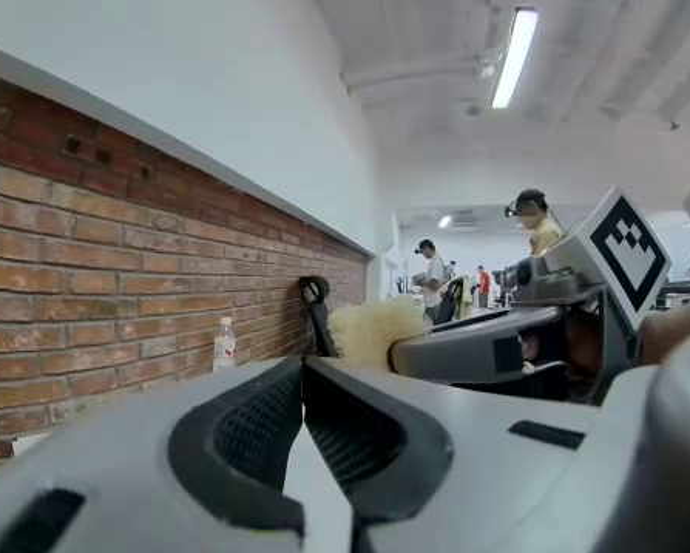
- Report the depth value at point (x=471, y=169).
a. 1.47 m
b. 0.71 m
c. 6.21 m
d. 3.02 m
- d. 3.02 m
- From the camera's point of view, is point (x=136, y=138) or the sponge near (x=378, y=331) farther away?
a. the sponge near (x=378, y=331)
b. point (x=136, y=138)
- b. point (x=136, y=138)
- Point (x=479, y=257) or point (x=361, y=115), farther from camera?
a. point (x=361, y=115)
b. point (x=479, y=257)
- b. point (x=479, y=257)
- Which one is more distant from the lens: point (x=119, y=220) or point (x=491, y=111)?
a. point (x=119, y=220)
b. point (x=491, y=111)
- b. point (x=491, y=111)
- please estimate depth for point (x=337, y=278)
a. 6.73 m
b. 12.25 m
c. 3.69 m
d. 2.03 m
- d. 2.03 m
- Roughly how far is the sponge near (x=378, y=331) from point (x=136, y=138) in the actual scene?
a. 1.44 m
b. 0.68 m
- b. 0.68 m
